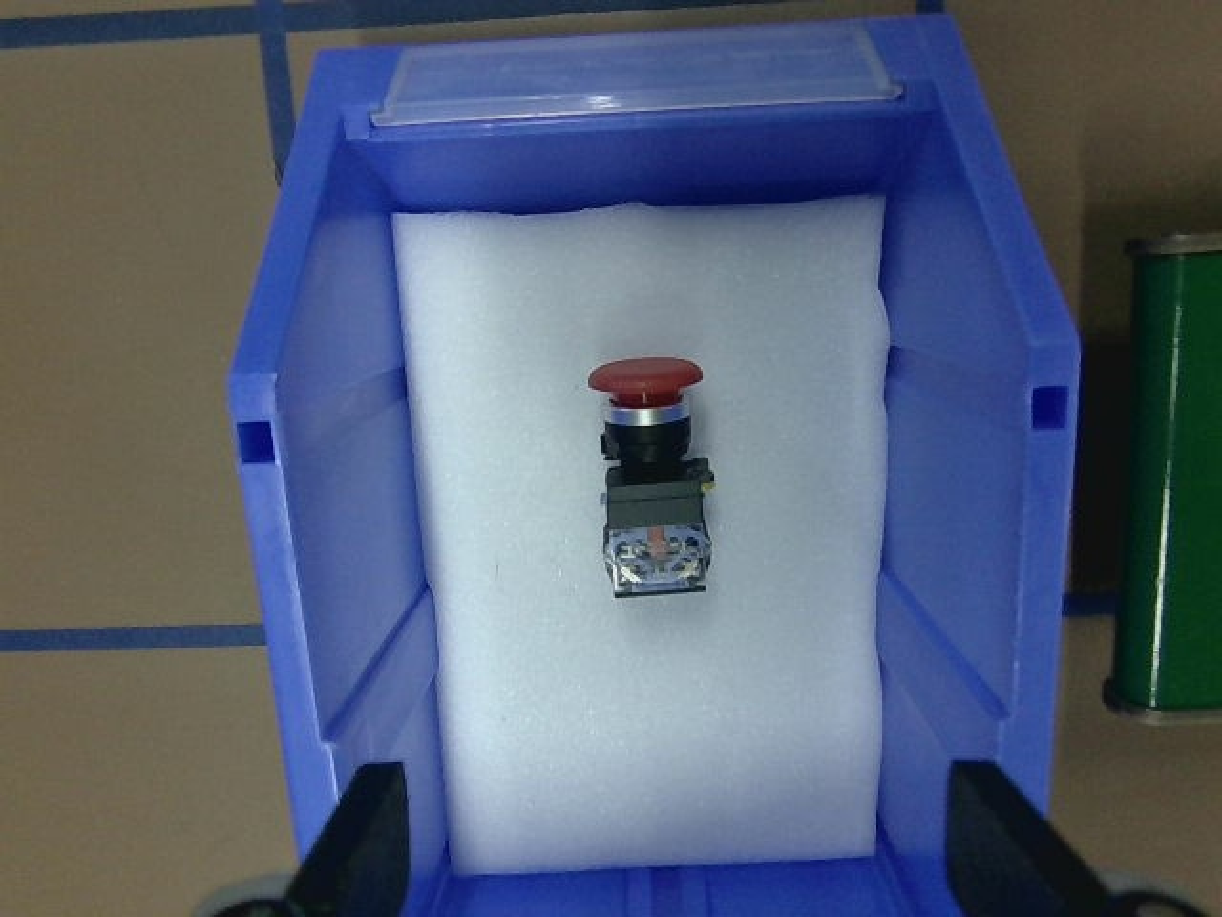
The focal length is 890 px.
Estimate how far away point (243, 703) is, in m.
0.38
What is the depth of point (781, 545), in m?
0.33
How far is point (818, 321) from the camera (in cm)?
31.1
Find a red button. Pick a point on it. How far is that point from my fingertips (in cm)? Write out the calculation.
Where the fingertips would meet: at (684, 779), depth ≈ 16.0 cm
Red button: at (646, 381), depth ≈ 28.3 cm
Forward = object depth − fingertip depth = 28.3 − 16.0 = 12.3 cm
Right of the fingertips ≈ -0.3 cm
Down from the fingertips ≈ -8.3 cm
Total distance = √(forward² + right² + down²) = √(12.3² + (-0.3)² + (-8.3)²) = 14.8 cm
